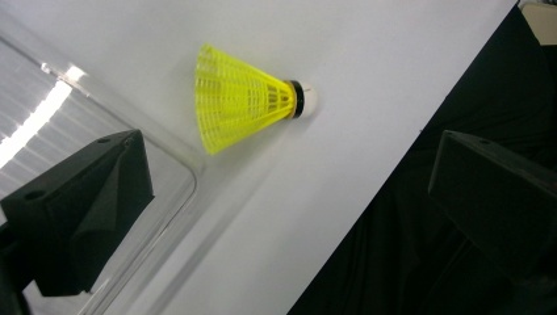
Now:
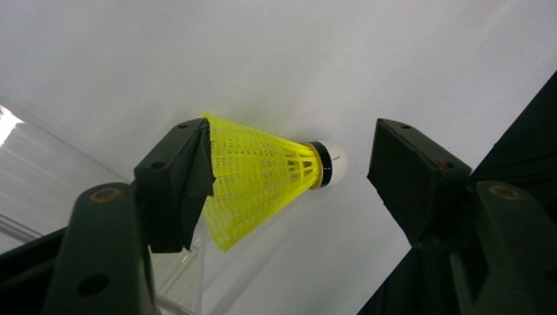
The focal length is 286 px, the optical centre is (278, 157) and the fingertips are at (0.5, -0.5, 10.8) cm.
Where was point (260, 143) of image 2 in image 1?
[249, 77]
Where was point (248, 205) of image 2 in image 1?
[234, 124]
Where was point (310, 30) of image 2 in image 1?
out of view
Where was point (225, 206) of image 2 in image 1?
[215, 122]
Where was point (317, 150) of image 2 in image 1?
[294, 87]
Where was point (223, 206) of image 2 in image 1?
[214, 122]
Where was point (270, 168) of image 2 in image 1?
[254, 98]
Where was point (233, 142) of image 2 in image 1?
[228, 73]
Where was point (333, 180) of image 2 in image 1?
[304, 112]
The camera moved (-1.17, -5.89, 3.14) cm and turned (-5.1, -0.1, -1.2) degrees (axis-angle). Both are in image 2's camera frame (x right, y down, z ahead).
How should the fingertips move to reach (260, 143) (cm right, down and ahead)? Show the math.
Match in image 1: (249, 77)
Lens distortion: small
Corrected for the turn = (249, 77) rotated by (5.1, 0.1, 1.2) degrees = (251, 48)
Parallax in y = 48 - 143 = -95 px
Pixels from centre = 48 - 157 = -109 px
Depth = (focal length * move down - pixels from centre * move ahead) / parallax = (286 * (-5.89) - (-109) * 3.14) / (-95) = (-1684.54 - (-342.26)) / (-95) = -1342.28 / (-95) = 14.1 cm
Right of the camera = (x - centre x) * depth / focal length = (260 - 278) * 14.1 / 286 = -0.9 cm
Down from the camera = (y - centre y) * depth / focal length = (143 - 157) * 14.1 / 286 = -0.7 cm
Offset = (right, down, depth) - fingertips = (-0.9, -0.7, 14.1) - (0.5, -0.5, 10.8) = (-1.4, -0.2, 3.3) cm
Between the fingers? no
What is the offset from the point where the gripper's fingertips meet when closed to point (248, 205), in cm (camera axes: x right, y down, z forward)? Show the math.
Match in image 1: (234, 124)
Lens distortion: small
Corrected for the turn = (234, 124) rotated by (5.1, 0.1, 1.2) degrees = (235, 97)
Parallax in y = 97 - 205 = -108 px
Pixels from centre = 97 - 157 = -60 px
Depth = (focal length * move down - pixels from centre * move ahead) / parallax = (286 * (-5.89) - (-60) * 3.14) / (-108) = (-1684.54 - (-188.4)) / (-108) = -1496.14 / (-108) = 13.9 cm
Right of the camera = (x - centre x) * depth / focal length = (248 - 278) * 13.9 / 286 = -1.5 cm
Down from the camera = (y - centre y) * depth / focal length = (205 - 157) * 13.9 / 286 = 2.3 cm
Offset = (right, down, depth) - fingertips = (-1.5, 2.3, 13.9) - (0.5, -0.5, 10.8) = (-2.0, 2.8, 3.1) cm
Between the fingers? no
